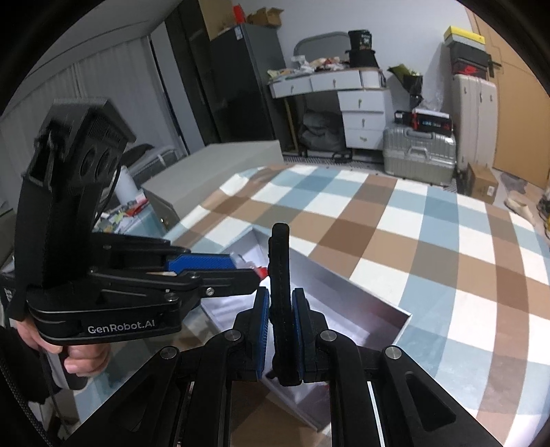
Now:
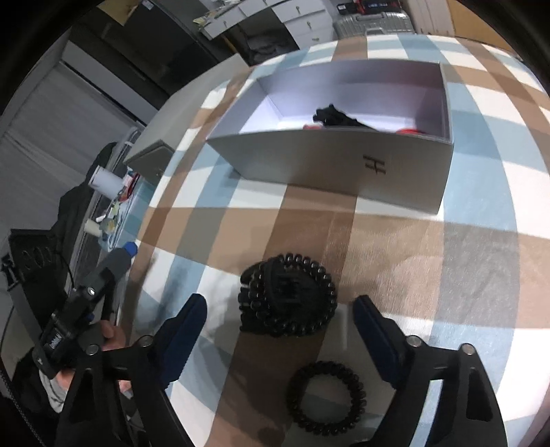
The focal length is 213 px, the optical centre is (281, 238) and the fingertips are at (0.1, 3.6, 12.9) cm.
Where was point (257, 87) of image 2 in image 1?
[251, 235]
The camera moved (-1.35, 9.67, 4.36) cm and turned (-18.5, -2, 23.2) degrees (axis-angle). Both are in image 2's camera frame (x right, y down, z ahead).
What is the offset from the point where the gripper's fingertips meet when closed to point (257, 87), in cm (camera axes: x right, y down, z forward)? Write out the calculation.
Same point in image 1: (251, 235)
Lens distortion: too large to triangulate
Depth ≈ 18.2 cm
Right of the camera ≈ -2.5 cm
Down from the camera ≈ -16.0 cm
Offset = (right, down, depth) - fingertips = (-2.5, -16.0, 18.2) - (0.1, 3.6, 12.9) = (-2.6, -19.6, 5.3) cm
Between the fingers? no
